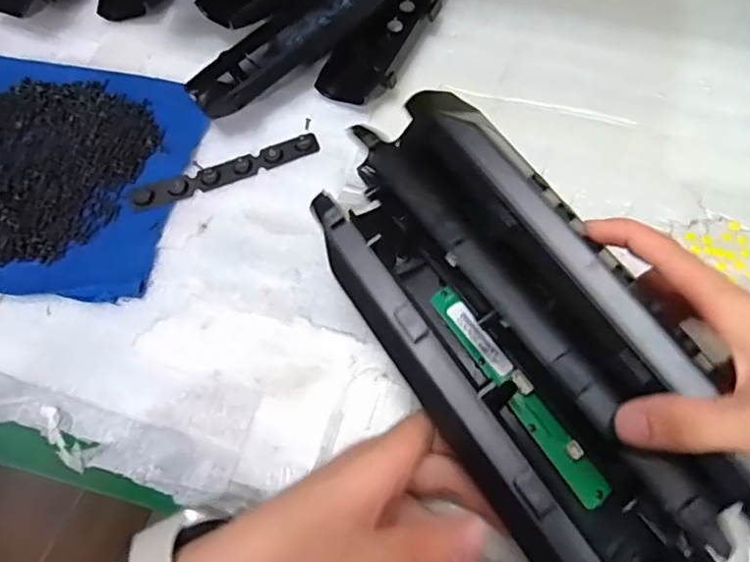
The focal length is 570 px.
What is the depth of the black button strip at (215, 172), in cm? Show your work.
Edge pixels: (131, 203), (317, 143)
Real span ≈ 13.2 cm
Span in pixels = √((317 − 131)² + (203 − 143)²) = 195 px
Depth = focal length × real span ÷ span in pixels = 570 × 13.2 ÷ 195 = 38.6 cm
